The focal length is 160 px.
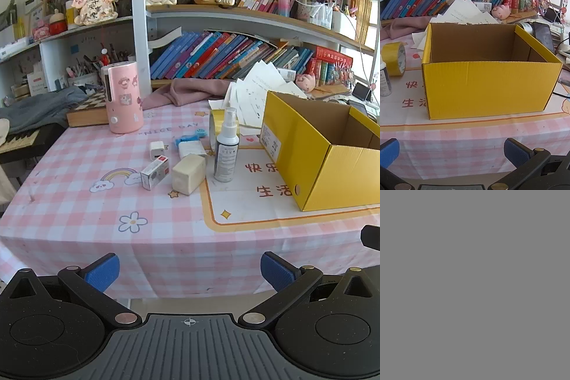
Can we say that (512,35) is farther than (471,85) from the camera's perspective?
Yes

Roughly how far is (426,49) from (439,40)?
0.162 meters

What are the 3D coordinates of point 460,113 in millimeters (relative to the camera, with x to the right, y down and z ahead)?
(-26, 32, 294)

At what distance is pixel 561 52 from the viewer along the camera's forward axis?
549mm

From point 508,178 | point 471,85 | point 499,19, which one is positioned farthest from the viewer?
point 499,19

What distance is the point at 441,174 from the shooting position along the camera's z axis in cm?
34.0

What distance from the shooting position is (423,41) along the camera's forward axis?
1.718 feet

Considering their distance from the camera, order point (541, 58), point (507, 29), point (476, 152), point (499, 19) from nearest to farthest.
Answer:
point (476, 152), point (541, 58), point (507, 29), point (499, 19)

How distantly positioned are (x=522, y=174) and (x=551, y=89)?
0.275m

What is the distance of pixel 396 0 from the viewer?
0.652 metres

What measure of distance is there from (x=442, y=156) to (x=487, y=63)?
18.4 cm

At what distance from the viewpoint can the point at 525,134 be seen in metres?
0.289

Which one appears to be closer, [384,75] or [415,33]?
[384,75]

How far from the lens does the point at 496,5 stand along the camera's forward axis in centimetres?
74.9

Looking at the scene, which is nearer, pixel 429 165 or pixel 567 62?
pixel 429 165

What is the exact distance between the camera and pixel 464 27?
39.7 centimetres

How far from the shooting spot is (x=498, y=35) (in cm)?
42.9

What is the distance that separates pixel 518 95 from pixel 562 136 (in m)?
0.141

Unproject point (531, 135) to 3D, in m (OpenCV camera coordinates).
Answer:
(0.107, 0.074, 0.289)

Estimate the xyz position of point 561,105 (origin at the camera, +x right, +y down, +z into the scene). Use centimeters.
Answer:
(21.2, 2.2, 36.2)

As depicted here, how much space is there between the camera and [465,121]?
0.298 metres

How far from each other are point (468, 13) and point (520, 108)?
538mm

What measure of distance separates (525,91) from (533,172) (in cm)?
23.6
